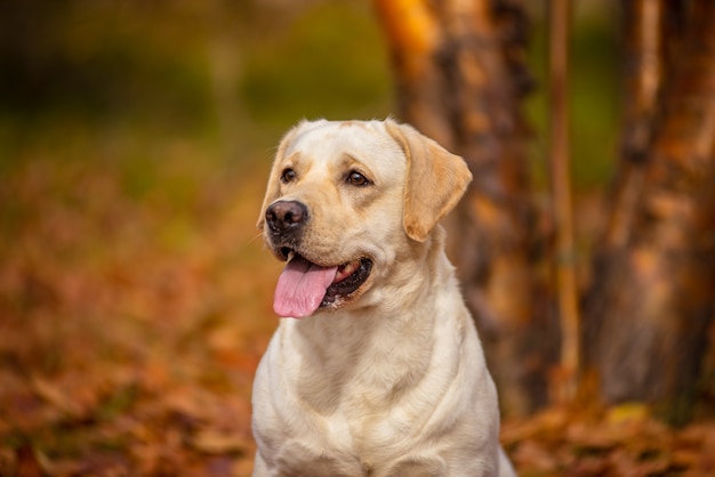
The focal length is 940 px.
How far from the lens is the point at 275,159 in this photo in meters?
3.81

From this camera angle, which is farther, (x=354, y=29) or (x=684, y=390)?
(x=354, y=29)

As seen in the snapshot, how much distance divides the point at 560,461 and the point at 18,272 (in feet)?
15.8

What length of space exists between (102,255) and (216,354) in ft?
8.24

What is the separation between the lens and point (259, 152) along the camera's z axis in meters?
11.2

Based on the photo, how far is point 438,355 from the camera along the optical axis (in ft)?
11.5

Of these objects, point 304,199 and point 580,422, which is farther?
point 580,422

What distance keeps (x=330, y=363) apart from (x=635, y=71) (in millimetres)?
3069

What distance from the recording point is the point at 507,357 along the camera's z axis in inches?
215

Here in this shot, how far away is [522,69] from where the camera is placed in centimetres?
559

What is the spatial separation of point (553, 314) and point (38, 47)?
7.83 meters

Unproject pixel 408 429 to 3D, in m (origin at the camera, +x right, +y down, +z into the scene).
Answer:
(0.18, 0.69, 3.38)

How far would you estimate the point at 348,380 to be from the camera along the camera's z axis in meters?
3.47

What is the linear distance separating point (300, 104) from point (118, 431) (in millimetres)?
7197

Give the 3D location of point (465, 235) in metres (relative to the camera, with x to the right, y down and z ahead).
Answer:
(0.62, -0.02, 5.43)

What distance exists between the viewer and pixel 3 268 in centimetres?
770

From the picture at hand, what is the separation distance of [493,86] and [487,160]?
43 cm

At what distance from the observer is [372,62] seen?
11930mm

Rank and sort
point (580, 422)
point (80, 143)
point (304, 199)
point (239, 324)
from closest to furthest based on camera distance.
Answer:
1. point (304, 199)
2. point (580, 422)
3. point (239, 324)
4. point (80, 143)

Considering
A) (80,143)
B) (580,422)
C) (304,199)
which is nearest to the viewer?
(304,199)

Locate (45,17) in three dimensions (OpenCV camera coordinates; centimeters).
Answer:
(-374, -264, 1123)

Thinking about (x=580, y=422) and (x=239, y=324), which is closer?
(x=580, y=422)

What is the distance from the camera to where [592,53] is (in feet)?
40.0
